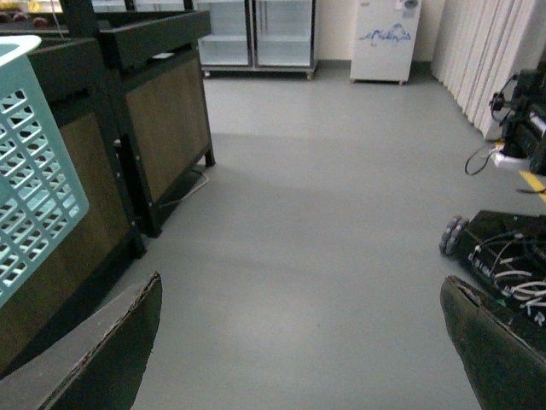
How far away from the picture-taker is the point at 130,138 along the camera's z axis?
96.6 centimetres

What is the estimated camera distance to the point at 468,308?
8.6 cm

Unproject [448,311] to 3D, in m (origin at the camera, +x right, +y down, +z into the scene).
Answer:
(0.049, 0.029, 0.095)

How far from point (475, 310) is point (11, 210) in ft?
1.196

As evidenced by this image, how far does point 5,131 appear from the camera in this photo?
11.64 inches

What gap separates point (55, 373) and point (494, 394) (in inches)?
3.72

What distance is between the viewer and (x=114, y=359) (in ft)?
0.244

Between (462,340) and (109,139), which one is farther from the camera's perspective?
(109,139)

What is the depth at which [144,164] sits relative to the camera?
1026mm

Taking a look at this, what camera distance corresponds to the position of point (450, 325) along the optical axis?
3.75 inches

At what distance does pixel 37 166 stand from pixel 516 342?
380 mm

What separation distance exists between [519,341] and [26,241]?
404 millimetres

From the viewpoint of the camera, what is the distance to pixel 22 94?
1.015 feet

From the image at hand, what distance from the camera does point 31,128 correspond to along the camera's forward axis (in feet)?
1.037

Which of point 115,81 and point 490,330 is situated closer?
point 490,330

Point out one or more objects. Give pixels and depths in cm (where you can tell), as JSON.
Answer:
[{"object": "dark wooden display stand", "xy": [162, 110]}, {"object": "grey floor", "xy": [324, 213]}, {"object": "basket", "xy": [29, 172], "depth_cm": 32.9}, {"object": "white cabinet", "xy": [380, 38]}]

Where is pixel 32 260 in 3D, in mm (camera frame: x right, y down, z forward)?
(-240, 52, 335)

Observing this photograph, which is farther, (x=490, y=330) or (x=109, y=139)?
(x=109, y=139)
